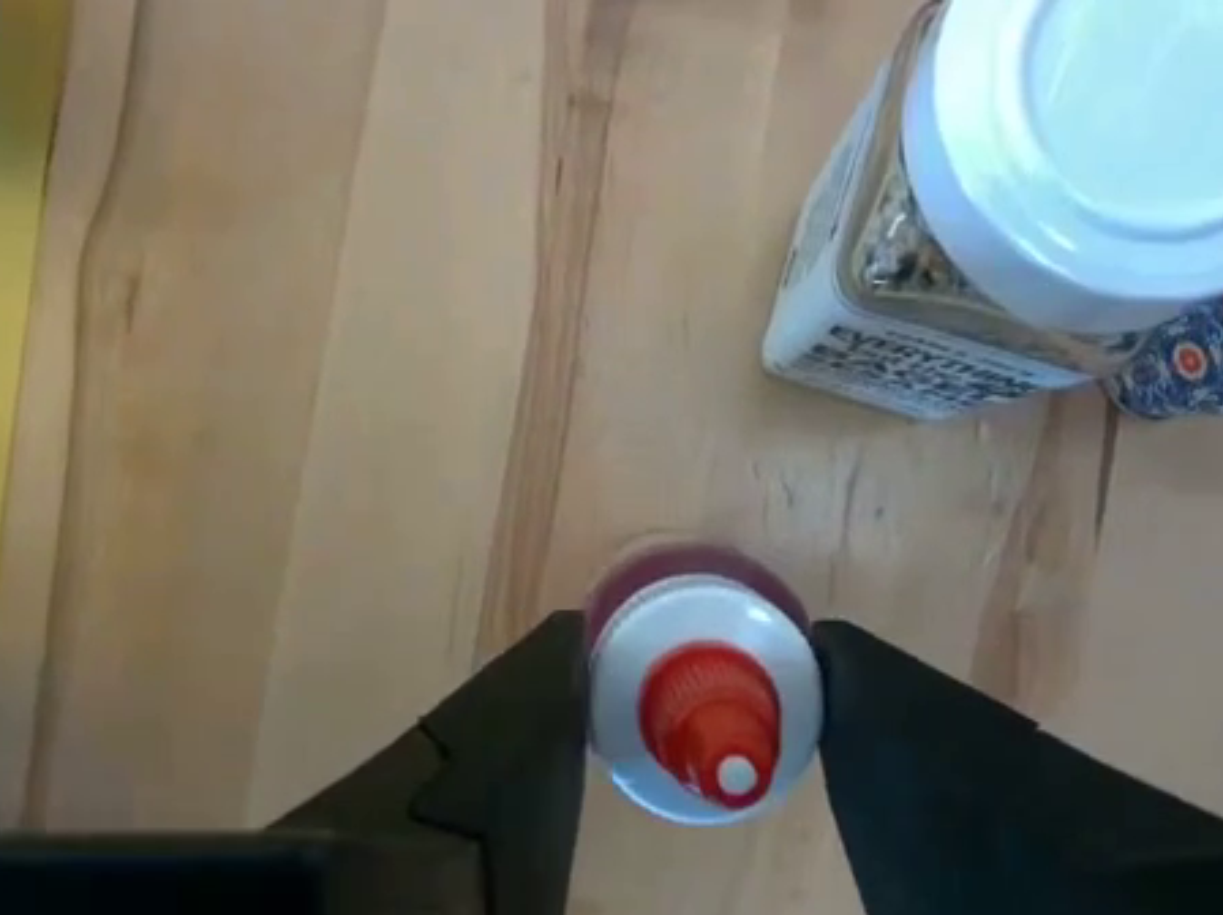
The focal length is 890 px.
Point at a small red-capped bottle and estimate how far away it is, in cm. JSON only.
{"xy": [706, 703], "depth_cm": 9.0}
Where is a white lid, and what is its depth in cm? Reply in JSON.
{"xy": [1137, 132], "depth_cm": 8.6}
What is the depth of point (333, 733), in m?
0.194
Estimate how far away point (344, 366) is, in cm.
19.5
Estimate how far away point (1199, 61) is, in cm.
8.7
